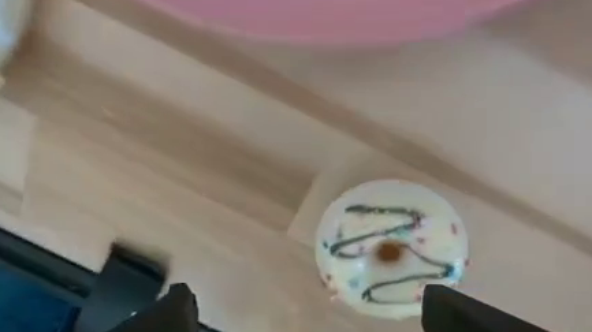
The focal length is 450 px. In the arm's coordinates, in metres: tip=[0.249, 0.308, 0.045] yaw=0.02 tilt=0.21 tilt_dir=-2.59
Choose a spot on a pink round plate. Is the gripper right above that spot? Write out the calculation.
Pink round plate: at (305, 10)
Where the gripper would land: (324, 216)
Error right in the image ≈ -0.010 m
Error up in the image ≈ 0.064 m
Image right, in the arm's axes = (cos(yaw), sin(yaw)) = (cos(0.02), sin(0.02)) = (1.000, 0.020)
Image up, in the arm's axes = (-sin(yaw), cos(yaw)) = (-0.020, 1.000)
Move = error right × image right + error up × image up = -0.010 × (1.000, 0.020) + 0.064 × (-0.020, 1.000) = (-0.011, 0.064) m
New position = tip + move = (0.249, 0.308) + (-0.011, 0.064) = (0.238, 0.372) m
Length of the move = √((-0.011)² + 0.064²) = 0.065 m
Lined up (within 0.02 m)? 0.065 ≥ 0.02, so no
